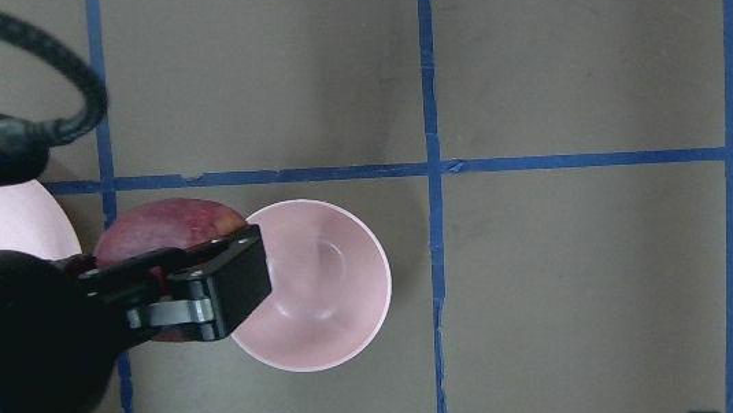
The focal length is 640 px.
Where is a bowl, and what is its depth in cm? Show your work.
Location: (324, 312)
Edges: (304, 371), (326, 204)
Size in pixels = √((326 − 304)² + (371 − 204)²) = 168 px
Physical size ≈ 11.9 cm
Distance from the camera = focal length × physical size / size in pixels = 640 × 11.9 / 168 = 45.3 cm
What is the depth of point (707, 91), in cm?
49.8
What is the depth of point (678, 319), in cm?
51.4
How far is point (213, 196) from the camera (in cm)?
48.1
